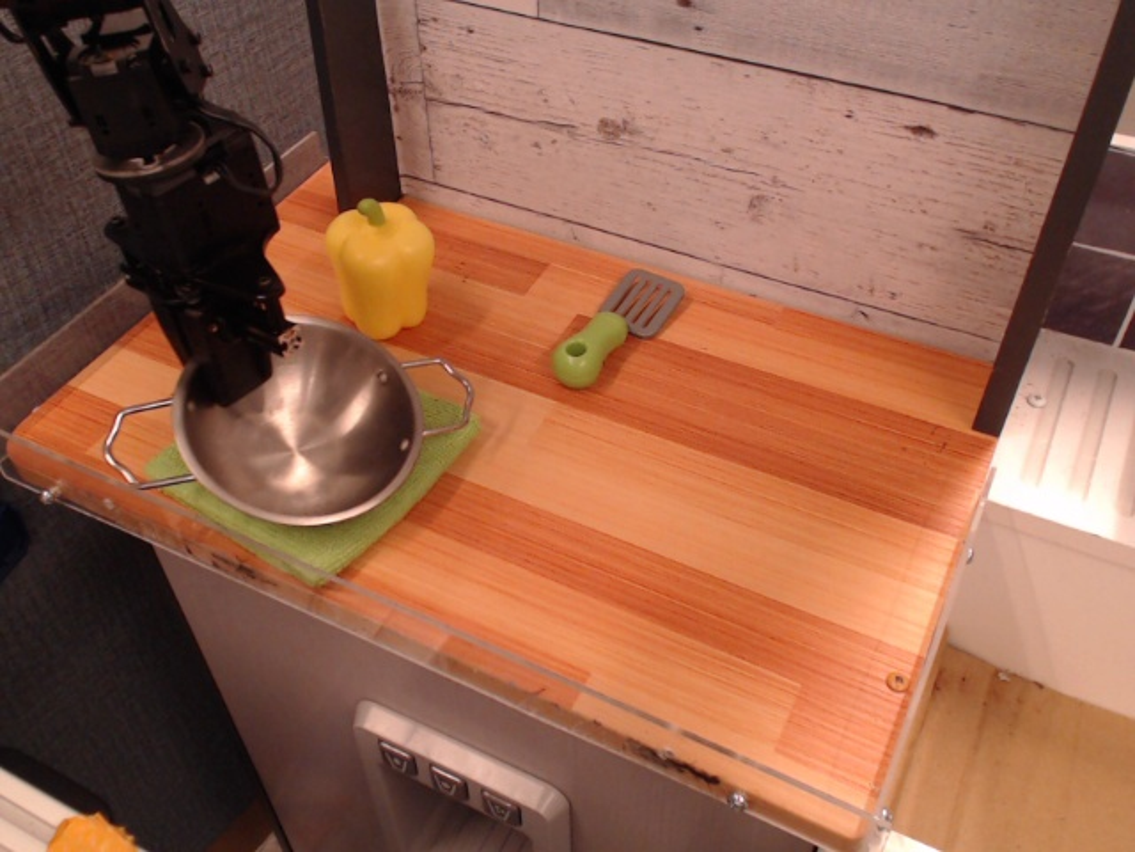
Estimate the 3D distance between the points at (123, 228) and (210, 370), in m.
0.07
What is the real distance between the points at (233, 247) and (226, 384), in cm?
5.5
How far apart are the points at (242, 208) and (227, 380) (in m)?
0.07
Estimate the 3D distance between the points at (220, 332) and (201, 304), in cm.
1.3
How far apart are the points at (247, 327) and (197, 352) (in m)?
0.03
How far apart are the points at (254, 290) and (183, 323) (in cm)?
6.0
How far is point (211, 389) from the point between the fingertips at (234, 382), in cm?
1.0
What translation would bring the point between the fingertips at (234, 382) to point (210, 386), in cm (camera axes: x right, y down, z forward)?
-1.0, 0.2, -0.3
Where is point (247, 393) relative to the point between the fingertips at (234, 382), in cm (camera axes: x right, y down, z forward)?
0.7, 0.5, -0.7
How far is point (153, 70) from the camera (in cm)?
36.2
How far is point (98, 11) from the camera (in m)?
0.34
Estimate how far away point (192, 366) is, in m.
0.44
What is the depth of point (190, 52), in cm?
38.3
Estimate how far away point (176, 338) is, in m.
0.43
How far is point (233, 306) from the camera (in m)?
0.42
